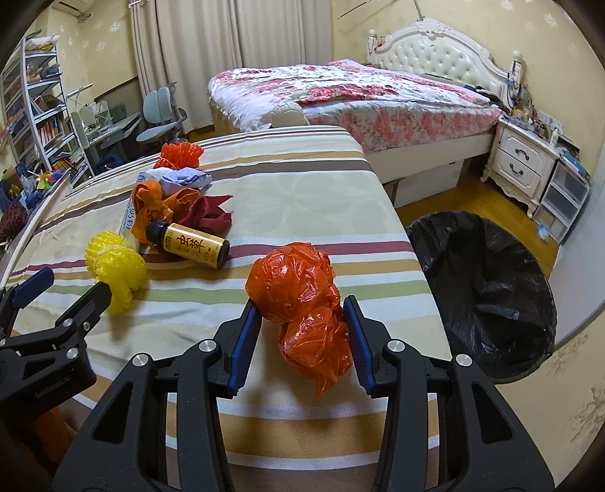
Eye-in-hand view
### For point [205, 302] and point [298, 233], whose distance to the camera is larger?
point [298, 233]

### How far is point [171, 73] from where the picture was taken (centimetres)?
roughly 176.4 centimetres

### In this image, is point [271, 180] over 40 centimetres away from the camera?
no

